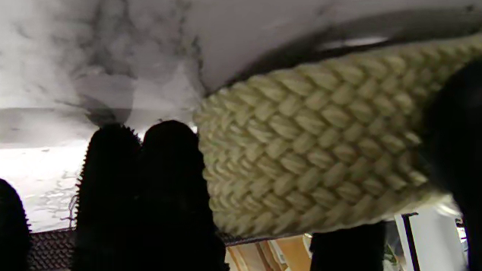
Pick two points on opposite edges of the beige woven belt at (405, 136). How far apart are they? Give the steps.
True span ~ 3.2 cm
Edges: (387, 47), (420, 205)
Apparent span = sqrt((420 - 387)**2 + (205 - 47)**2) = 161 px
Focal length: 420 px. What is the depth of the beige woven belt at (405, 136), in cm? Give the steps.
Distance from the camera = focal length * true span / apparent span = 420 * 3.2 / 161 = 8.3 cm
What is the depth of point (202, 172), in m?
0.097
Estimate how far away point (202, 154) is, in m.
0.100
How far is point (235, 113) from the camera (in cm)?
9.1
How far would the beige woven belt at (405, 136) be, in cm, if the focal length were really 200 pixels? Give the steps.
Distance from the camera = focal length * true span / apparent span = 200 * 3.2 / 161 = 4.0 cm
